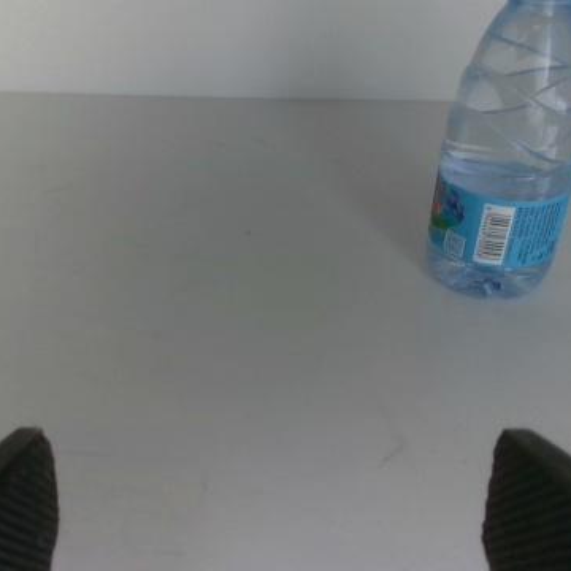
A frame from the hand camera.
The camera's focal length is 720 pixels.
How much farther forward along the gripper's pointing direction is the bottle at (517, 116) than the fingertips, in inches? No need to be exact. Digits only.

9

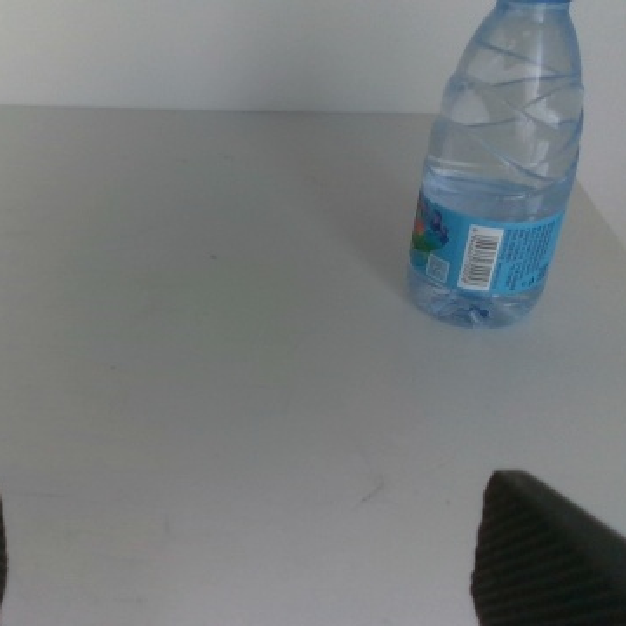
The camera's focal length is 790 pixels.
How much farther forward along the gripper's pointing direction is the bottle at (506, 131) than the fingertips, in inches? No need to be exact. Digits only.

9

